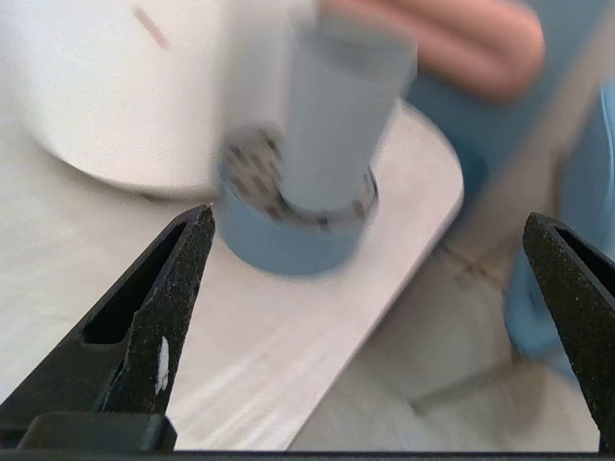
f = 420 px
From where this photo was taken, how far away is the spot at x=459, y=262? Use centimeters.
150.2 cm, roughly.
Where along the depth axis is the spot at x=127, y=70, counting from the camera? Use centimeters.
Its depth is about 26.7 cm.
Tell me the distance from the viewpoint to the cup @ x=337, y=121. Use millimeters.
It's 248 mm away.
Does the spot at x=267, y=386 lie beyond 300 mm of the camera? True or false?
false
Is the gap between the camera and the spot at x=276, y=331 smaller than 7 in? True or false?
false
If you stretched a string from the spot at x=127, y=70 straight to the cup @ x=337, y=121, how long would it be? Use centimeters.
Close to 13.6 cm.
